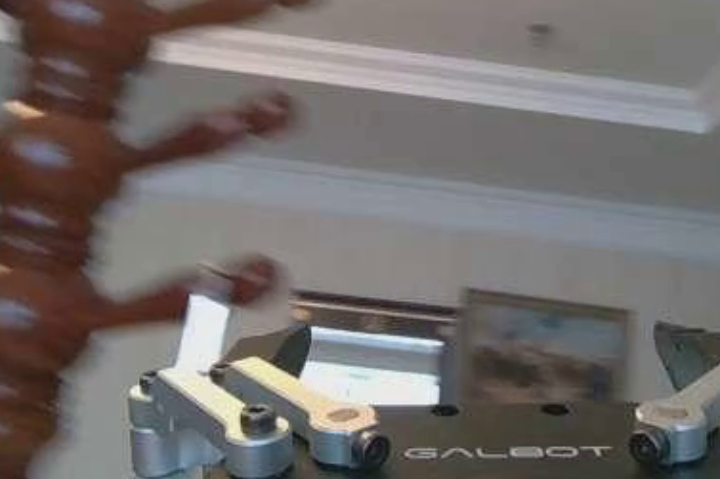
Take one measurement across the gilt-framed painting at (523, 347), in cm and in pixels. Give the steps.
Real size: about 84.1 cm
Edge pixels: (449, 344), (629, 352)
Size in pixels = sqrt((629 - 449)^2 + (352 - 344)^2) = 180 px
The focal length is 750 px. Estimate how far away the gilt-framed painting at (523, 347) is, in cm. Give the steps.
Depth = focal length * real size / size in pixels = 750 * 84.1 / 180 = 350.4 cm
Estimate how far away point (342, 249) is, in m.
3.55
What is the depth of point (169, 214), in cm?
352.6
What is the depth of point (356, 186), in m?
3.66
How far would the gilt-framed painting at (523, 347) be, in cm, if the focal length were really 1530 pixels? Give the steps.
Depth = focal length * real size / size in pixels = 1530 * 84.1 / 180 = 714.8 cm
